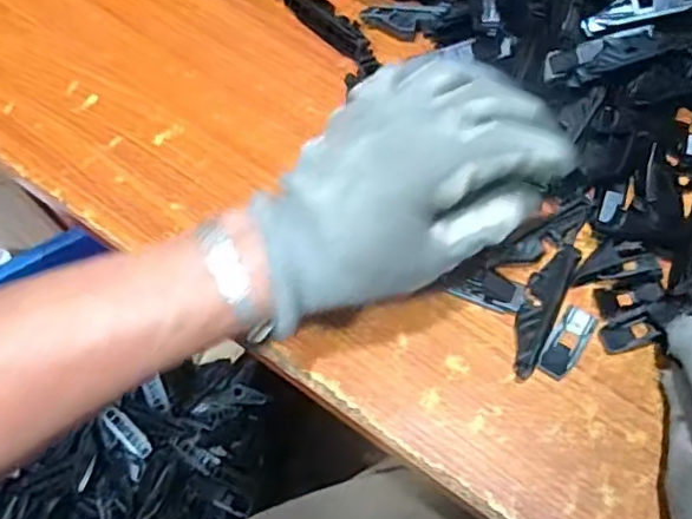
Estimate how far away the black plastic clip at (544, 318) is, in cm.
37.2
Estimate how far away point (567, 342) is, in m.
0.37
